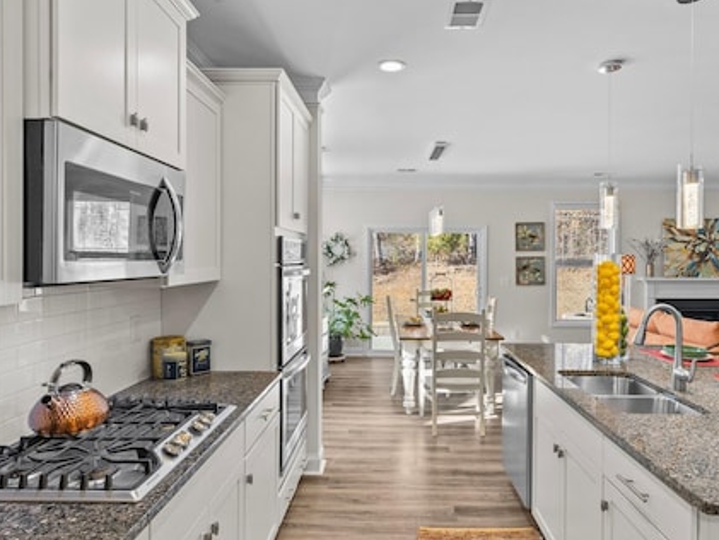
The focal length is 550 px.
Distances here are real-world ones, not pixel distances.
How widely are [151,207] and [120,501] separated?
0.90 m

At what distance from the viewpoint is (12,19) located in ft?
4.21

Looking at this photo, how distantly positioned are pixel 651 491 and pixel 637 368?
4.62ft

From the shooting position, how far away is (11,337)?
1.79 meters

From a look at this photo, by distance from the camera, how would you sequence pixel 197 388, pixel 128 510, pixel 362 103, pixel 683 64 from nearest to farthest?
1. pixel 128 510
2. pixel 197 388
3. pixel 683 64
4. pixel 362 103

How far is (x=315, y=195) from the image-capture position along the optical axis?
3.73 m

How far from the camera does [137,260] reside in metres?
1.74

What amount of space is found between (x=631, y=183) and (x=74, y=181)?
8051 mm

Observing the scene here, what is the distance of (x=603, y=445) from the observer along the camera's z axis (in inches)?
75.6

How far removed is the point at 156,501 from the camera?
53.1 inches

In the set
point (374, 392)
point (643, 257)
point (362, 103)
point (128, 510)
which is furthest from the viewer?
point (643, 257)

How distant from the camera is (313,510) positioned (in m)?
3.23

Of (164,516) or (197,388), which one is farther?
(197,388)

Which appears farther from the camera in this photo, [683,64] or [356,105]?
[356,105]

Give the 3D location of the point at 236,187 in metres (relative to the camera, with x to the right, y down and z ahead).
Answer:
(-0.63, -0.43, 2.87)

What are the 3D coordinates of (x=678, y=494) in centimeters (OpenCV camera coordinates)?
(82, 57, 136)

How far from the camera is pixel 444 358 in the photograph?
14.5ft

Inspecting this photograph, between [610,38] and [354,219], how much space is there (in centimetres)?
564

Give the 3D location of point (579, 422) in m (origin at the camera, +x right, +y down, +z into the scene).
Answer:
(0.90, 0.62, 2.18)

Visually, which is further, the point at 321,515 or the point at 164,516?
the point at 321,515

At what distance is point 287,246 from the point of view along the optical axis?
3.06m

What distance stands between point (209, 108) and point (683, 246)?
7.59 metres

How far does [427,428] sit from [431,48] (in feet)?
10.4
